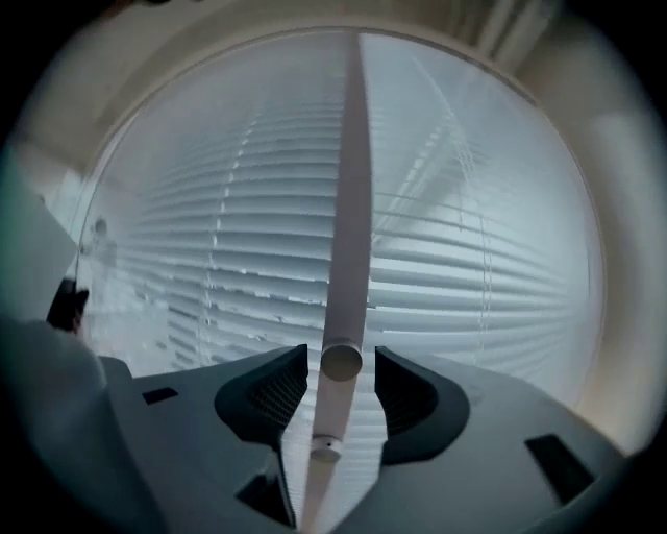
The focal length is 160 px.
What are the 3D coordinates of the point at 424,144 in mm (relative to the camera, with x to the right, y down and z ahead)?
(114, -154, 156)

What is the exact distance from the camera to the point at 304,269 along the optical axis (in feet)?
0.462

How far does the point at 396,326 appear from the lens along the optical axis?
0.133 m

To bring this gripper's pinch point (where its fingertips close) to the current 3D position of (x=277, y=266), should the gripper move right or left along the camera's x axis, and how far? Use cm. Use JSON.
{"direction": "left", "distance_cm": 4.7}

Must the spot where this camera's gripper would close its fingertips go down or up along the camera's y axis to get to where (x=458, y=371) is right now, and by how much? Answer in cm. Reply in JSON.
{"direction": "down", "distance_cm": 6.2}

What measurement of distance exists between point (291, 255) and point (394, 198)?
11.7cm

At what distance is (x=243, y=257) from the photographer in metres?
0.147

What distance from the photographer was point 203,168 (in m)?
0.167

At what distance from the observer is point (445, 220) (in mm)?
145

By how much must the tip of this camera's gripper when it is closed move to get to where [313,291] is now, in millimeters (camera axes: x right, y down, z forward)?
(-12, -30, 32)

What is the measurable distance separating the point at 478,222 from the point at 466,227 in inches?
0.93

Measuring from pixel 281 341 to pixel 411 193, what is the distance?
0.646 feet

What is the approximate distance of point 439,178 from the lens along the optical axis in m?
0.150

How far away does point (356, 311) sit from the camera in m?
0.110

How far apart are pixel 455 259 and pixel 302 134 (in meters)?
0.226

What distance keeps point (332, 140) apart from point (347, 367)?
21.9 cm

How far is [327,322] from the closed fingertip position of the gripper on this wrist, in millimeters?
12

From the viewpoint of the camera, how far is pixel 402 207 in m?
0.147

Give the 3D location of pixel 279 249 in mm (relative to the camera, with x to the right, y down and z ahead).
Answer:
(-52, -15, 144)

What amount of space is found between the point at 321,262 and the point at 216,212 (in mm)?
143

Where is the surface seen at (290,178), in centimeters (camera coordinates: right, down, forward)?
(-4.7, -9.1, 15.1)

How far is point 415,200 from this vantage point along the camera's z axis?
148 millimetres
